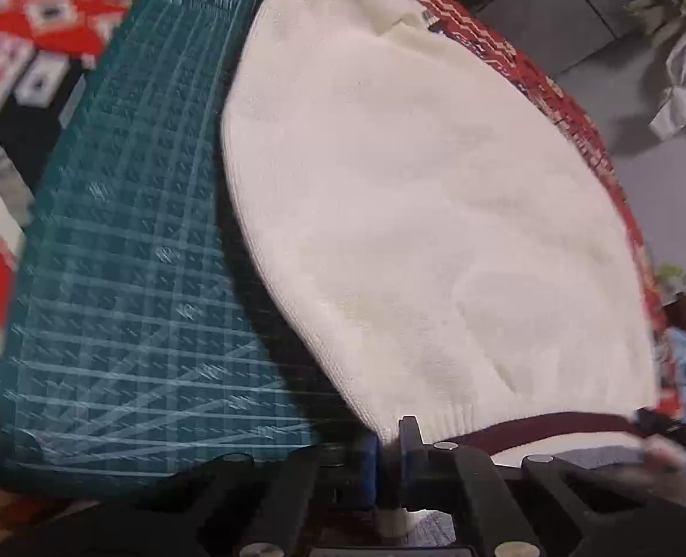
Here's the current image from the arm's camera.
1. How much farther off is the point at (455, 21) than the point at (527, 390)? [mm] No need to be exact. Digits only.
230
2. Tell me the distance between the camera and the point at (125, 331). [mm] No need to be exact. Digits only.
131
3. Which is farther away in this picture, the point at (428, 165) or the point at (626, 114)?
point at (626, 114)
